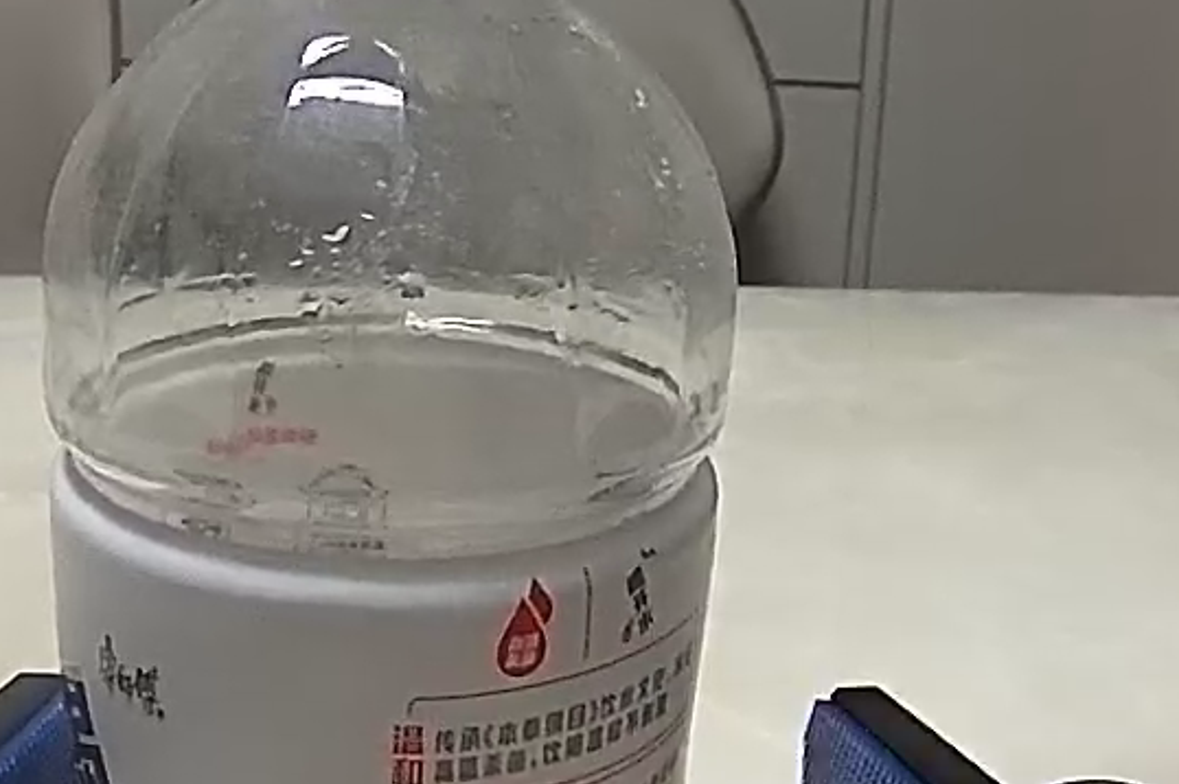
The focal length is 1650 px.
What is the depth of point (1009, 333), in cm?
66.0
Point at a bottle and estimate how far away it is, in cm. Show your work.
Pixel: (391, 257)
Edges: (51, 411), (719, 411)
Span in the image = 719 - 51 = 668 px
True span ~ 5.2 cm
Depth = focal length * true span / span in the image = 1650 * 5.2 / 668 = 12.8 cm
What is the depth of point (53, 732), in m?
0.129
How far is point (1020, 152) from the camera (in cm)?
147.0
